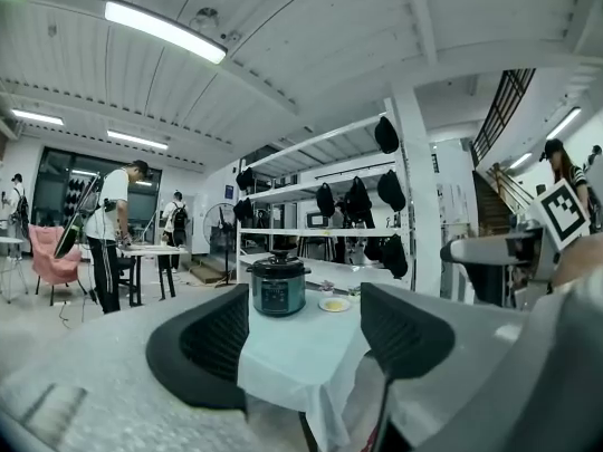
estimated width of the cooker - 23.6 cm.
camera depth of the cooker - 63.9 cm.
